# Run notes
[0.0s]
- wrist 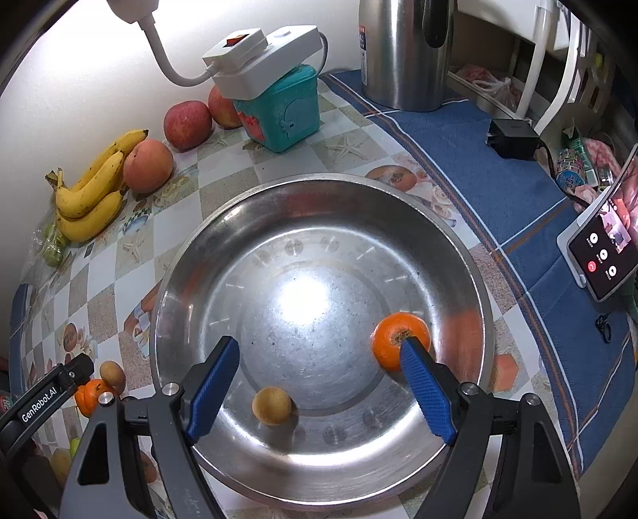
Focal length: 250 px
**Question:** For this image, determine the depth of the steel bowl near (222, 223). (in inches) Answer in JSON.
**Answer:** {"answer_in": 7.2}

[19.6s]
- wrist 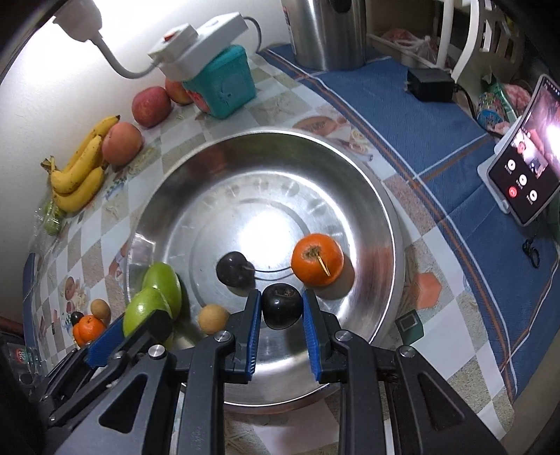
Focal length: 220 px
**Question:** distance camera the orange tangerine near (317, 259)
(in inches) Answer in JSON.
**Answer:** {"answer_in": 5.3}

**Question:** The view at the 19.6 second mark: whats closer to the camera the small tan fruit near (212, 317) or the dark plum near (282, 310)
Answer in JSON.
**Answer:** {"answer": "dark plum"}

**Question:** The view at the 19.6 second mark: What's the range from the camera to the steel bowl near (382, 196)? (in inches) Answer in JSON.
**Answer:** {"answer_in": 5.4}

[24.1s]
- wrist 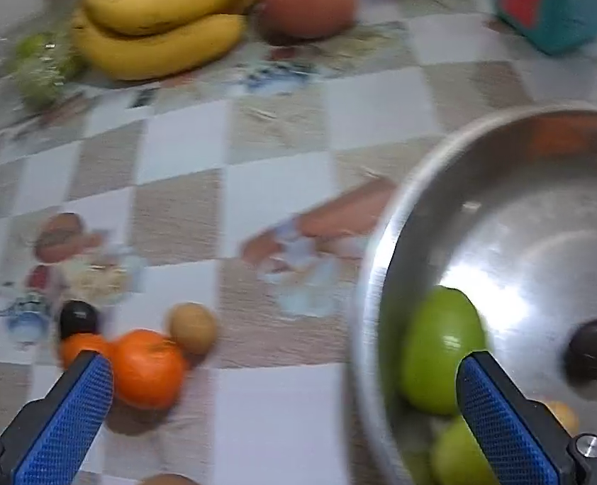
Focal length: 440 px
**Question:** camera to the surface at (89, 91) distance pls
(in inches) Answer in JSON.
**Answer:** {"answer_in": 14.2}

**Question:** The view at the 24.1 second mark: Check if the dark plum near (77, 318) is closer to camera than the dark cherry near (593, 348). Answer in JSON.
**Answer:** {"answer": false}

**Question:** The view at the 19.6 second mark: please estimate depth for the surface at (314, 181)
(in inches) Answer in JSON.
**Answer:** {"answer_in": 7.2}

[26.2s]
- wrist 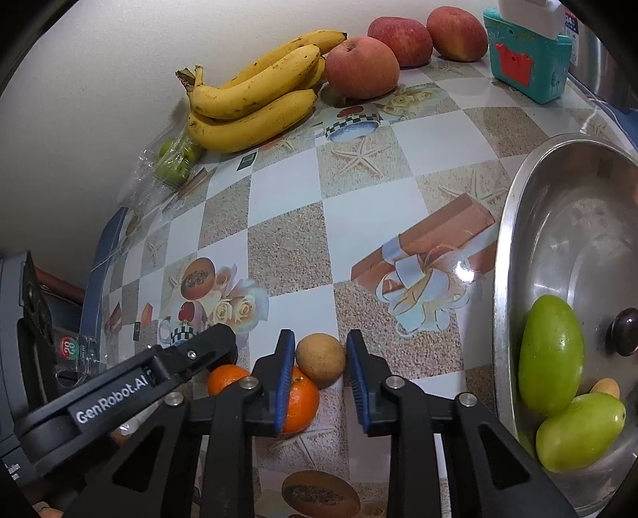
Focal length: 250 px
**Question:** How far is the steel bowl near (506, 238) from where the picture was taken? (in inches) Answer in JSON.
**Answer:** {"answer_in": 3.3}

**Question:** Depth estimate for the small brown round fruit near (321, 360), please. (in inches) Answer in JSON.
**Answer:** {"answer_in": 4.5}

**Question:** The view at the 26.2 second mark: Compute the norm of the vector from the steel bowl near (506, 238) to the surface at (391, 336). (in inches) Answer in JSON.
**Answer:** {"answer_in": 3.0}

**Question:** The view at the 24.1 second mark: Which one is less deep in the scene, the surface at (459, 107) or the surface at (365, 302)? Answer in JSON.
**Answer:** {"answer": "surface at (365, 302)"}

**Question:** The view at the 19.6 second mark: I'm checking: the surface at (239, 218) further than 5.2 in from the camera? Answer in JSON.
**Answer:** {"answer": true}

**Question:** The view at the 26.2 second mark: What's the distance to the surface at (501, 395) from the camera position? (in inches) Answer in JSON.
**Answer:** {"answer_in": 2.6}

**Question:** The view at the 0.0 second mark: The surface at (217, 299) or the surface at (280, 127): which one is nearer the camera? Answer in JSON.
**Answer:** {"answer": "surface at (217, 299)"}

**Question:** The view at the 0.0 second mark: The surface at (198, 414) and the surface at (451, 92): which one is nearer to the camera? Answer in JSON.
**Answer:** {"answer": "surface at (198, 414)"}

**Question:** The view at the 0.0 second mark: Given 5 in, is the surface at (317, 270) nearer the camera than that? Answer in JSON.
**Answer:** {"answer": false}

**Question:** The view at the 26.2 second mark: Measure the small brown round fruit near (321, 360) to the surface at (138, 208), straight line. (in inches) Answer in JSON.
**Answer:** {"answer_in": 18.9}

